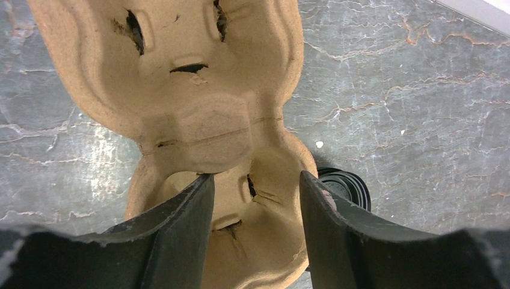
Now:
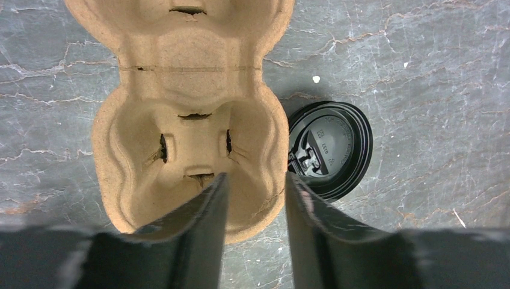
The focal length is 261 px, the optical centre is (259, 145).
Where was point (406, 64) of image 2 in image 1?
[403, 131]
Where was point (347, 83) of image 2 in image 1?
[349, 148]
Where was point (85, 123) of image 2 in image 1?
[82, 184]
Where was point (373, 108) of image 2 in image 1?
[371, 172]
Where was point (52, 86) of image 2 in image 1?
[51, 146]
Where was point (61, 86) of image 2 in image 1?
[61, 146]
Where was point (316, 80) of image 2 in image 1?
[319, 146]
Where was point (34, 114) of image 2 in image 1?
[27, 175]
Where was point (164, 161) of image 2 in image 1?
hidden
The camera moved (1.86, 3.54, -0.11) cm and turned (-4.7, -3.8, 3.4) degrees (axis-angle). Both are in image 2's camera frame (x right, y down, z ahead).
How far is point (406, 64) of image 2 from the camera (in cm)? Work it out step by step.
Match in image 1: (403, 131)
Lens distortion: small
Without the rotation = (403, 131) rotated by (4.7, 3.8, -3.4) degrees = (426, 99)
Disparity in y = 99 − 64 = 35 px
Pixels from centre = 99 − 145 = -46 px
Depth = (focal length × move down − pixels from centre × move ahead) / disparity = (261 × 3.54 − (-46) × (-0.11)) / 35 = (923.94 − 5.06) / 35 = 918.88 / 35 = 26.3 cm
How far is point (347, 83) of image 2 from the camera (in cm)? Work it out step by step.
Match in image 1: (349, 148)
Lens distortion: small
Without the rotation = (349, 148) rotated by (4.7, 3.8, -3.4) degrees = (369, 120)
Disparity in y = 120 − 83 = 37 px
Pixels from centre = 120 − 145 = -25 px
Depth = (focal length × move down − pixels from centre × move ahead) / disparity = (261 × 3.54 − (-25) × (-0.11)) / 37 = (923.94 − 2.75) / 37 = 921.19 / 37 = 24.9 cm
